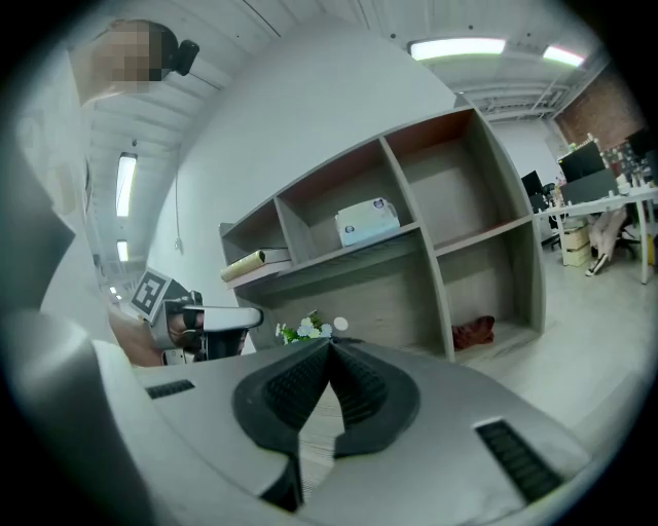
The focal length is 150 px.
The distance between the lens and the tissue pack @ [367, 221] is 0.347 m.
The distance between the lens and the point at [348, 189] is 0.457 m.
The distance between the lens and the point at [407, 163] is 0.378 m.
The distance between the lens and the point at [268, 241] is 0.592 m.
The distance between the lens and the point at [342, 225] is 0.346 m.
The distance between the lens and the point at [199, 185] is 0.880 m.
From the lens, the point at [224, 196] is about 0.742 m away.
